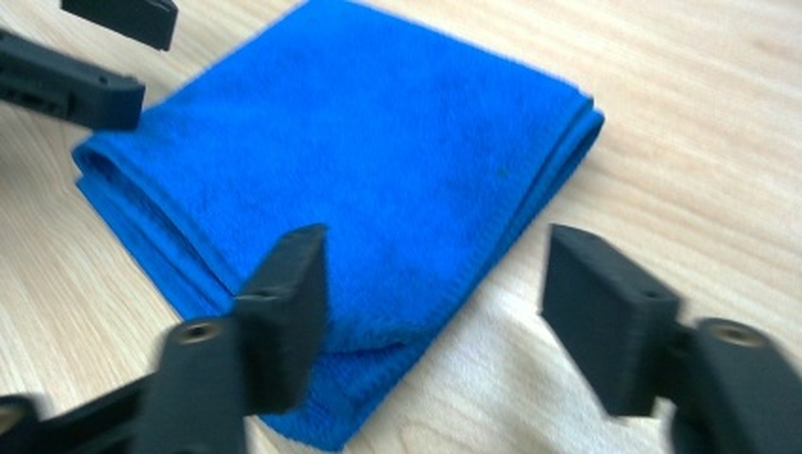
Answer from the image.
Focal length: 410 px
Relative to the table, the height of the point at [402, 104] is 1.8 cm.
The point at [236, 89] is 2.0 cm above the table.
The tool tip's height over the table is 3.2 cm.
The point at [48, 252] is 0.0 cm above the table.
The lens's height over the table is 13.2 cm.
